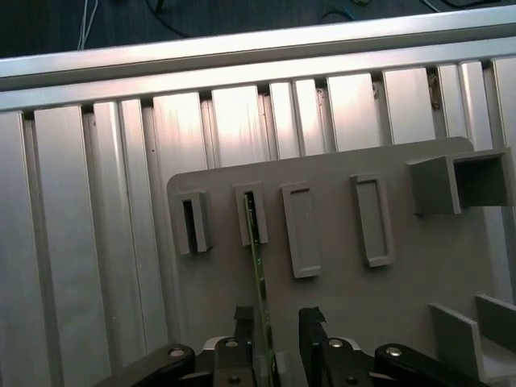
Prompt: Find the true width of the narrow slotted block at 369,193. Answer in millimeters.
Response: 19 millimeters

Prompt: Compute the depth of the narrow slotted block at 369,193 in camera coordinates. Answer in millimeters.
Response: 201 millimeters

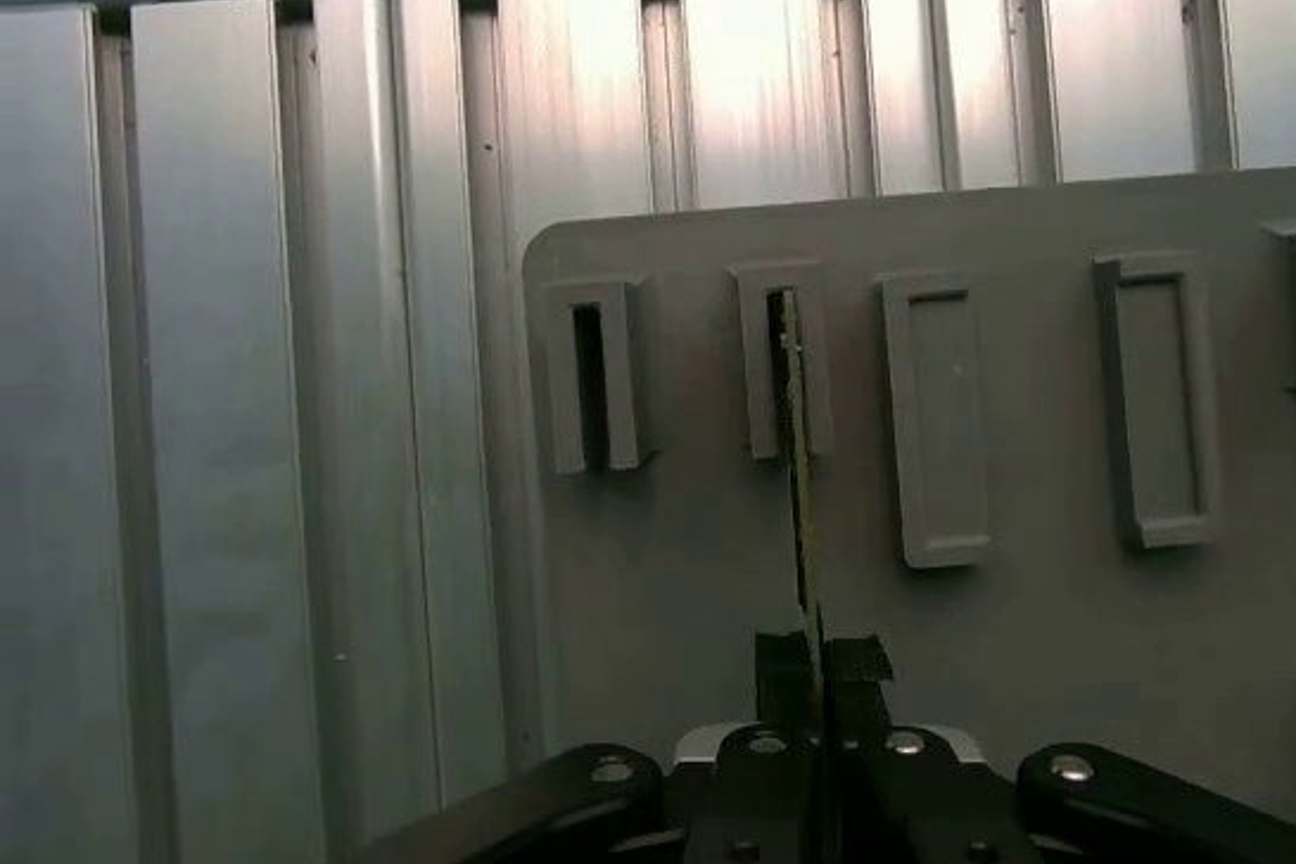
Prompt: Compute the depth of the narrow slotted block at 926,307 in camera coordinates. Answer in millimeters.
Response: 188 millimeters

